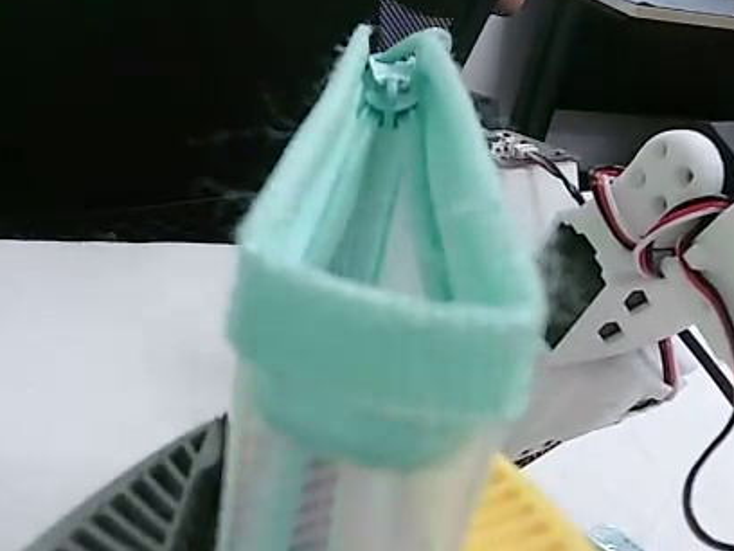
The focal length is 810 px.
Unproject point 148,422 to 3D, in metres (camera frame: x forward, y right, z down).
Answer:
(0.350, -0.096, 0.065)

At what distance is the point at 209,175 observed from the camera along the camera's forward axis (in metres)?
0.742

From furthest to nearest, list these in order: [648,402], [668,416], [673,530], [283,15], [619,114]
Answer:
1. [619,114]
2. [283,15]
3. [668,416]
4. [673,530]
5. [648,402]

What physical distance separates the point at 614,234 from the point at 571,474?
176 mm

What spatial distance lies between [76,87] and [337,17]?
21.6cm

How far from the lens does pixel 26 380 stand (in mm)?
356

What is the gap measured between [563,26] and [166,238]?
64.11 inches

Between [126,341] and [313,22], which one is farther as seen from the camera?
[313,22]

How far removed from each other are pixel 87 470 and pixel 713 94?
90.05 inches

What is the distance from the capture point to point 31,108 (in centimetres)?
64.3

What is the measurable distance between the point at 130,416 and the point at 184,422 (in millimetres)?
24

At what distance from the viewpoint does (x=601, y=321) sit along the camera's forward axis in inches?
9.81

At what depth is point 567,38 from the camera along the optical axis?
2109mm

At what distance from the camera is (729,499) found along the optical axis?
38.7cm

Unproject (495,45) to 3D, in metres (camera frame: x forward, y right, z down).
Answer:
(2.245, 0.345, -0.620)

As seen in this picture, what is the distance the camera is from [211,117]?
2.270 feet

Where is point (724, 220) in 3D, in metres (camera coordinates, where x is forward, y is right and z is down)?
(0.219, 0.091, -0.014)

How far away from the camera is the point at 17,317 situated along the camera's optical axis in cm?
39.3

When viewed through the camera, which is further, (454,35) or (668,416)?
(454,35)

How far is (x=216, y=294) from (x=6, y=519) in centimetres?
17.9

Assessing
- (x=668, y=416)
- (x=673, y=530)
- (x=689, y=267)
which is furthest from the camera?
(x=668, y=416)

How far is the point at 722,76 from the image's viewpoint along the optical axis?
2232mm

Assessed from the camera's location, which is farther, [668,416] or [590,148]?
[590,148]
